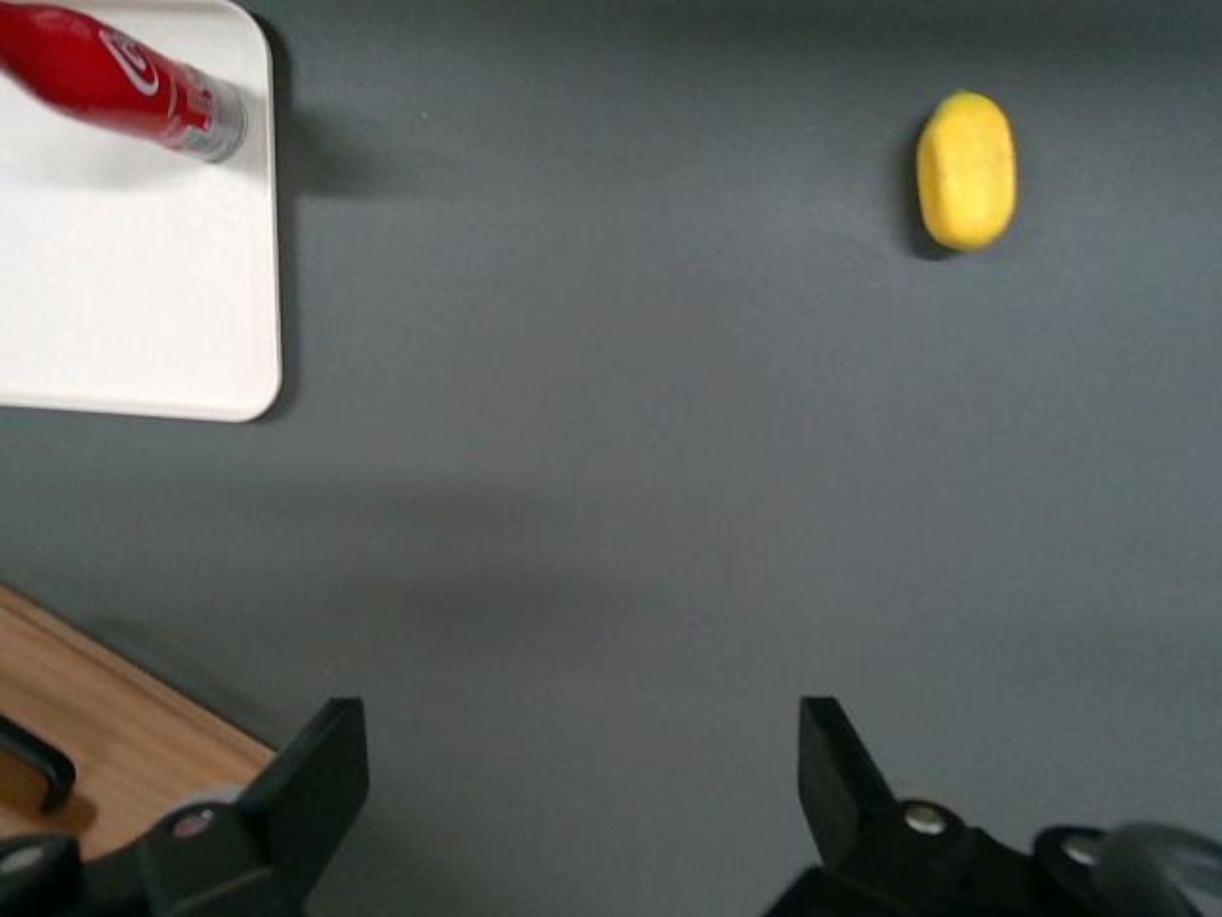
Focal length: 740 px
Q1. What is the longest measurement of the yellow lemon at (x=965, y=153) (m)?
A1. Physically, the yellow lemon at (x=965, y=153) is about 0.086 metres in length.

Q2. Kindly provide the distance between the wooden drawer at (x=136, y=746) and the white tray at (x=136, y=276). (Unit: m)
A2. The 3D distance between the wooden drawer at (x=136, y=746) and the white tray at (x=136, y=276) comes to 0.320 metres.

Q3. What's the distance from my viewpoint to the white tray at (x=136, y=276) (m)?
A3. The camera sees the white tray at (x=136, y=276) at a depth of 0.493 metres.

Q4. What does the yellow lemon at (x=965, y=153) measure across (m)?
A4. The true width of the yellow lemon at (x=965, y=153) is 0.051 metres.

